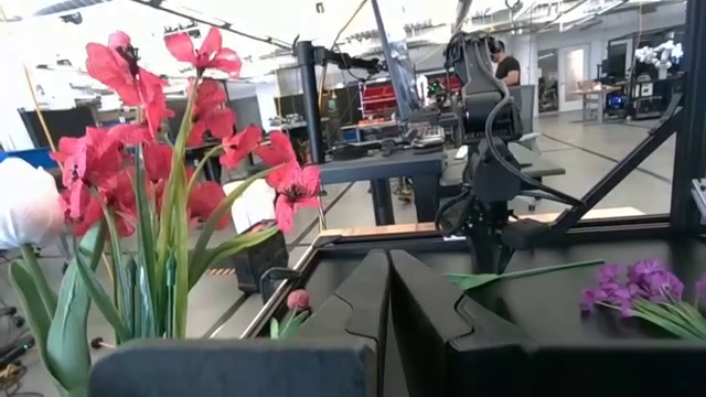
the white bud at pixel column 22, row 204 depth from viewpoint: 17.9 centimetres
camera range to the point at column 141, row 282: 17.0 centimetres
the point at column 534, row 78 distance from lens: 512.8 centimetres
measured distance the point at column 372, row 231 to the white bud at pixel column 22, row 204: 74.0 centimetres
the point at column 372, row 231 depth value: 88.5 centimetres
distance camera to the point at column 248, row 115: 505.9 centimetres
